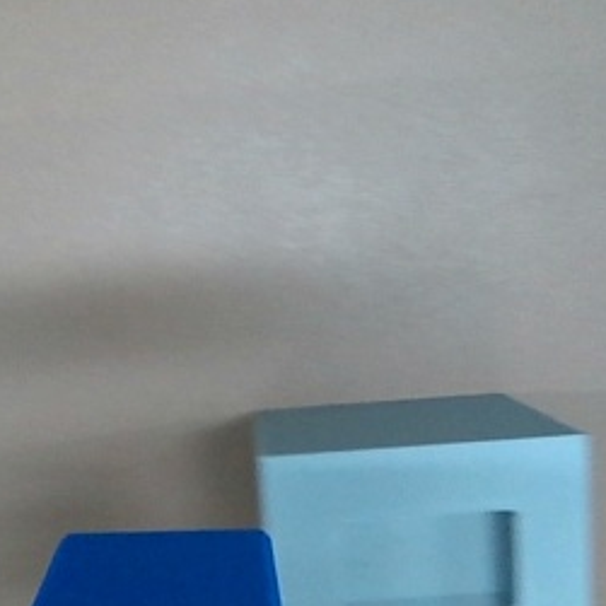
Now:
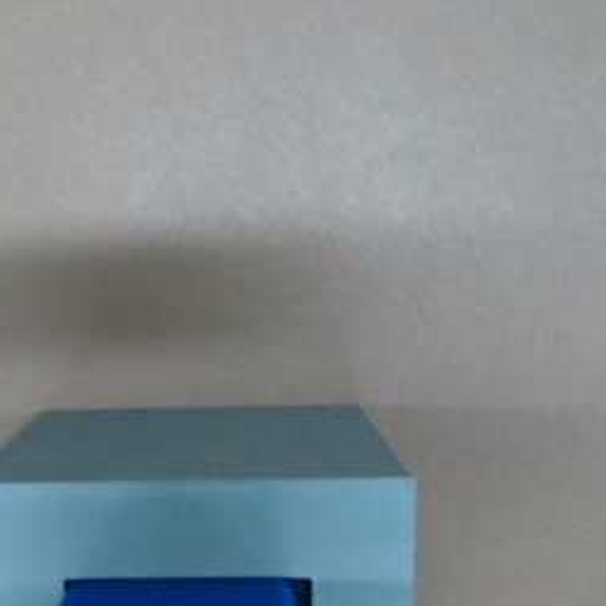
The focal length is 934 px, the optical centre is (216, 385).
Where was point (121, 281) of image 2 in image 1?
[314, 301]
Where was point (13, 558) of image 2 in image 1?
[298, 504]
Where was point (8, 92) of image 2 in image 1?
[225, 158]
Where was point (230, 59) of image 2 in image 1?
[397, 127]
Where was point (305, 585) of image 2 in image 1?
[508, 515]
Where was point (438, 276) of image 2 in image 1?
[561, 288]
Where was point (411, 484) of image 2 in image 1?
[586, 437]
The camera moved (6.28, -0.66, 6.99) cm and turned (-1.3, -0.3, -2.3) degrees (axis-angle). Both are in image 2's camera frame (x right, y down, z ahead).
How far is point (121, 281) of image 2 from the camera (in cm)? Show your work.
In image 1: (314, 301)
Lens distortion: small
Without the rotation = (314, 301) rotated by (1.3, 0.3, 2.3) degrees = (323, 284)
Disparity in x = 323 - 121 = 202 px
Pixels from centre = 323 - 216 = 107 px
Depth = (focal length * move right - pixels from centre * move ahead) / disparity = (934 * 6.28 - 107 * 6.99) / 202 = (5865.52 - 747.93) / 202 = 5117.59 / 202 = 25.3 cm
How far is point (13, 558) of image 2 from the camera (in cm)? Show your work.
In image 1: (298, 504)
Lens distortion: small
Without the rotation = (298, 504) rotated by (1.3, 0.3, 2.3) degrees = (298, 486)
Disparity in x = 298 - 13 = 285 px
Pixels from centre = 298 - 216 = 82 px
Depth = (focal length * move right - pixels from centre * move ahead) / disparity = (934 * 6.28 - 82 * 6.99) / 285 = (5865.52 - 573.18) / 285 = 5292.34 / 285 = 18.6 cm
